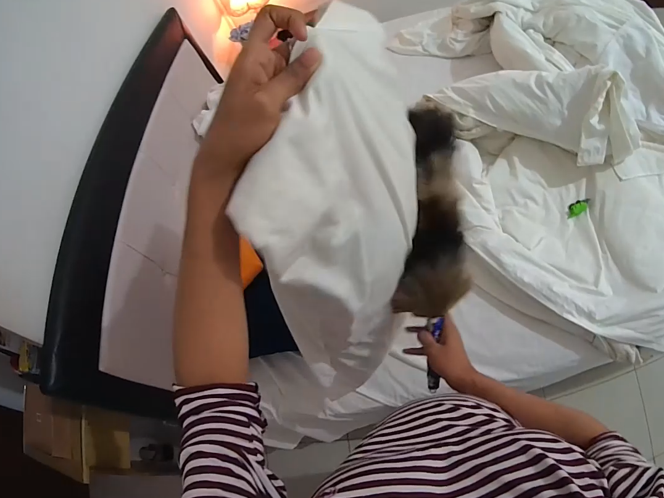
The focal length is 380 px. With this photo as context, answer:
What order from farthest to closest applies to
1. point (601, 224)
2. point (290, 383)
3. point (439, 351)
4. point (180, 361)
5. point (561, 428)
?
point (290, 383) > point (601, 224) > point (439, 351) > point (561, 428) > point (180, 361)

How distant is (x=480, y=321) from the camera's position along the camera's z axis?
836 mm

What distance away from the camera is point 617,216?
0.74 metres

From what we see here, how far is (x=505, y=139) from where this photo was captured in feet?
3.04

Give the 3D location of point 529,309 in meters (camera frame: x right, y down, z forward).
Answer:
(0.450, 0.149, 0.782)

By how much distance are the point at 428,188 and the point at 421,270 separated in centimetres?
12.2

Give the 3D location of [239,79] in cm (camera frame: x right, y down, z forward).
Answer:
(-7.1, -12.2, 25.4)

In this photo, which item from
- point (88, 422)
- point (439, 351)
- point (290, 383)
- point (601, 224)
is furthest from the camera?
point (88, 422)

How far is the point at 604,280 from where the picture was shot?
28.13 inches

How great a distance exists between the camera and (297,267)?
35.7 centimetres

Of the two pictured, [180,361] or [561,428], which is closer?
[180,361]

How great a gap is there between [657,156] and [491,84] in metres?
0.52

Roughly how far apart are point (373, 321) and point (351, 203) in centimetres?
28.0

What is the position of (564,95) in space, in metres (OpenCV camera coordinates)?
(0.557, -0.369, 0.737)

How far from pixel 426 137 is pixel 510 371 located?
578mm

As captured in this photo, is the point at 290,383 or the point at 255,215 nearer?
the point at 255,215

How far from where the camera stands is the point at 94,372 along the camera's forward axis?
1044mm

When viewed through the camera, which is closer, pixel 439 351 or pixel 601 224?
pixel 439 351

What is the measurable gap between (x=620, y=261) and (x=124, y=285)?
4.187 feet

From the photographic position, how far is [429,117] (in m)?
0.56

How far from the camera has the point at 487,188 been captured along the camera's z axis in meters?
0.88

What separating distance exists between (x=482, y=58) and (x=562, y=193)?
64.1 cm

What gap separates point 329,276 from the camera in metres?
0.40
